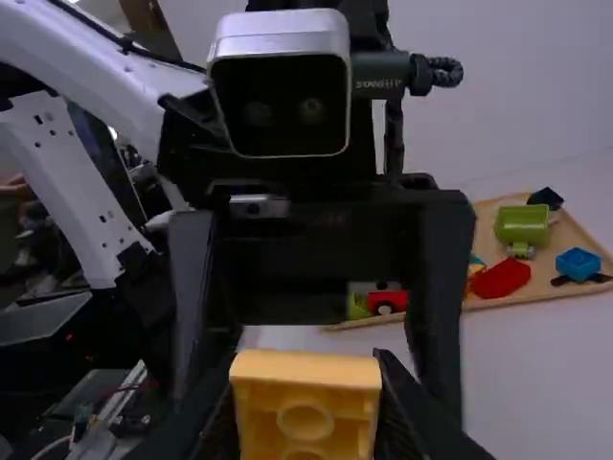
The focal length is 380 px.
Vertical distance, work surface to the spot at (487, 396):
0 millimeters
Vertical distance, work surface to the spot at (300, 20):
341 millimeters
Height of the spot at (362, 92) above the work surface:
316 millimeters
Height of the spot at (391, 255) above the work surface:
249 millimeters
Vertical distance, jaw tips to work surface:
264 millimeters
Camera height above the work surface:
337 millimeters
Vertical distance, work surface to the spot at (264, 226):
272 millimeters
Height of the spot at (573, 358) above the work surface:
0 millimeters
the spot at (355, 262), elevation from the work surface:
248 millimeters
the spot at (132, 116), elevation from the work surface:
321 millimeters
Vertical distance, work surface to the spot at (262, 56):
335 millimeters
